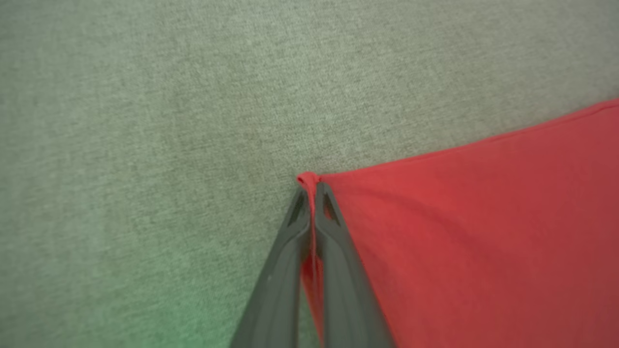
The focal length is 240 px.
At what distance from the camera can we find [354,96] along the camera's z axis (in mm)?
101

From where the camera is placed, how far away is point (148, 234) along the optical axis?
8.4 cm

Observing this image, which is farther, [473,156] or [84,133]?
[473,156]

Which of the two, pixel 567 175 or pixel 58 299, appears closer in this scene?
pixel 58 299

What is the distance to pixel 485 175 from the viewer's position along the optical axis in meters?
0.105

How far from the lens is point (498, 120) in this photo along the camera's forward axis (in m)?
0.109

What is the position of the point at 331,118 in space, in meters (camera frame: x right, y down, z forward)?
(0.010, -0.028, 0.098)

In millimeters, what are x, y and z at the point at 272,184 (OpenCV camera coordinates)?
(-14, 0, 92)

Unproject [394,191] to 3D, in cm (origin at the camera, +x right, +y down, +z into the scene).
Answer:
(3.7, 0.3, 10.0)

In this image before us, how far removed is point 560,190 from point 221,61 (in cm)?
17.0

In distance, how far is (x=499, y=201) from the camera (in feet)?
0.340

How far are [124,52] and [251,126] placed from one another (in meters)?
0.061

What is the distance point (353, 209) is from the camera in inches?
3.83

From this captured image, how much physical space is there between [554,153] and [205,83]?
170 millimetres

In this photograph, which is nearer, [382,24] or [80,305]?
[80,305]

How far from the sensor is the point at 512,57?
0.379ft

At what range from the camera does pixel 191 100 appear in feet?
0.302

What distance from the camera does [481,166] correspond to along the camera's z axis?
106 millimetres

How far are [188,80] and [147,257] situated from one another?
0.229 ft

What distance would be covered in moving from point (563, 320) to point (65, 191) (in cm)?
21.3

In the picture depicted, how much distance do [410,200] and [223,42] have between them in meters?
0.104
